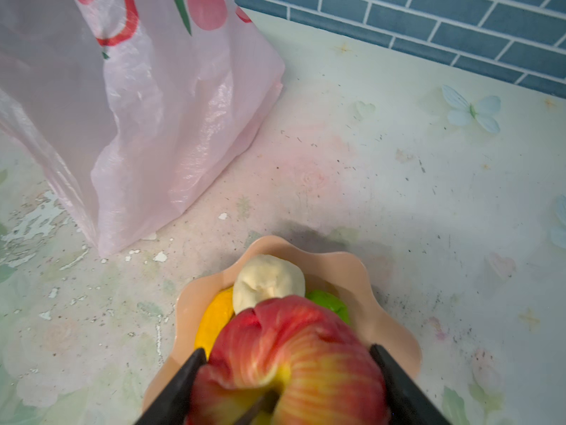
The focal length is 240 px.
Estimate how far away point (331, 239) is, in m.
0.334
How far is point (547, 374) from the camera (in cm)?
29.1
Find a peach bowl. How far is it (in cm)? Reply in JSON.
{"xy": [335, 272], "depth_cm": 27.2}
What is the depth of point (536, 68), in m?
0.438
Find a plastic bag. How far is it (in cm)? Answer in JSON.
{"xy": [134, 93], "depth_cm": 23.4}
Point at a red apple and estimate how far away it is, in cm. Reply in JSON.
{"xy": [288, 347], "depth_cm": 7.0}
